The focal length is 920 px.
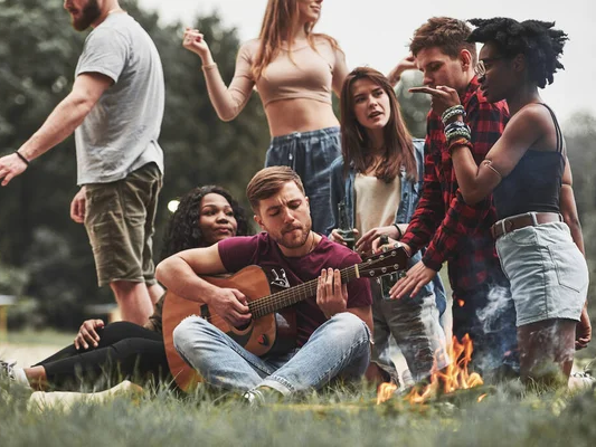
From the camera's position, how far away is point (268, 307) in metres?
4.12

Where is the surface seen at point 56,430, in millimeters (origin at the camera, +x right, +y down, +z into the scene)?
(-681, 585, 2599)

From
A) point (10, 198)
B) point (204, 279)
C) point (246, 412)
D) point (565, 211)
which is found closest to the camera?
point (246, 412)

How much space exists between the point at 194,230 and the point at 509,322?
1941 mm

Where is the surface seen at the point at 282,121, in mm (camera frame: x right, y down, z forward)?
(-86, -562, 5074)

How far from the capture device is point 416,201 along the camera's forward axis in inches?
183

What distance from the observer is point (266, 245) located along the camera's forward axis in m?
4.30

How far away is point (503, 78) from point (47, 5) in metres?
23.7

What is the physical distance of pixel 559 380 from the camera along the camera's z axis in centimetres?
338

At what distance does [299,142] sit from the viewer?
5.00 metres

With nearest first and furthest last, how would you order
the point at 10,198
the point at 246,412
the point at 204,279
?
the point at 246,412
the point at 204,279
the point at 10,198

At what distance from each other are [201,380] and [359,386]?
2.34ft

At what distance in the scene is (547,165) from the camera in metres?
3.53

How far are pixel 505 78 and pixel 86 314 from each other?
74.8 feet

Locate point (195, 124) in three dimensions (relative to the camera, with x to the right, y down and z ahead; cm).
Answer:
(-294, -283, 2637)

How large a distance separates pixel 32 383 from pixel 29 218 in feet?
76.9

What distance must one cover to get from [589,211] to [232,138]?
15795mm

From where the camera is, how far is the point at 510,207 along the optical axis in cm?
354

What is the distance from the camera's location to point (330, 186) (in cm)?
486

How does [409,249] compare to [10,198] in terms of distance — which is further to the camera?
[10,198]

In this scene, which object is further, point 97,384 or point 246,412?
point 97,384

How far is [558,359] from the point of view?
11.3 ft

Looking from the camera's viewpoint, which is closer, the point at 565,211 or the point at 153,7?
the point at 565,211
